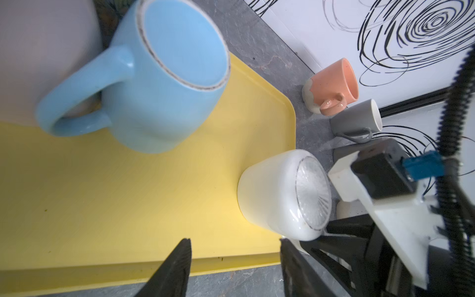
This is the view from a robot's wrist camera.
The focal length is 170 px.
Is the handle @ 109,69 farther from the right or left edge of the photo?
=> Right.
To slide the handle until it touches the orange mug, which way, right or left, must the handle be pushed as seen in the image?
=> Right.
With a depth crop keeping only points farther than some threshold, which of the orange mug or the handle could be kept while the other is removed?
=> The orange mug.
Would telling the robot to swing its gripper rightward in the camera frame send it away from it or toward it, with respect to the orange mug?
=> Toward it.
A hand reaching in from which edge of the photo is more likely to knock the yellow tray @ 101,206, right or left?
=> Left.
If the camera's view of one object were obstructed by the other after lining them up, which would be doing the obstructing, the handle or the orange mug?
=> The handle.
